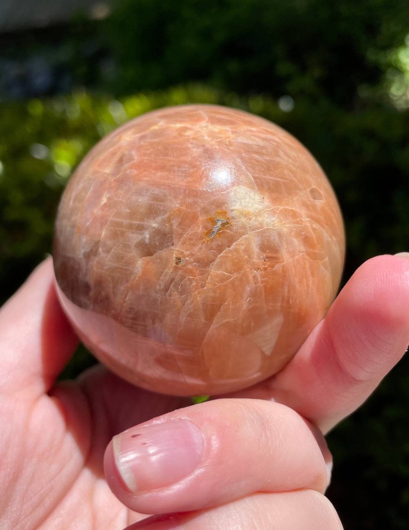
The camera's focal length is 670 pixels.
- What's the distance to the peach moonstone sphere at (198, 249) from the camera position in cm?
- 12.0cm
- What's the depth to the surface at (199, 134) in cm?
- 12.8cm
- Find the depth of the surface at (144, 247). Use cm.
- 12.1cm
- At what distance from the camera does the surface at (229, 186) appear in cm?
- 12.2cm
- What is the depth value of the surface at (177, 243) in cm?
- 12.0cm
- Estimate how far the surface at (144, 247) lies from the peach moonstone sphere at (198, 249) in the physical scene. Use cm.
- 1.0cm
